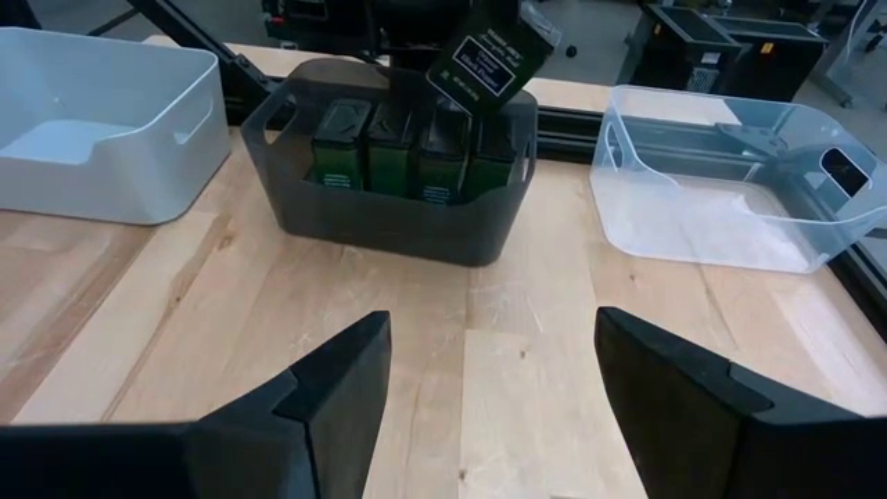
Input: Tell me how wide the dark green boxy tin at (337, 140) is. Tell me briefly.
Output: About 3 cm.
Input: What's the z-distance of the dark green boxy tin at (337, 140) from the camera? Answer in a sentence.
Output: That's 28 cm.
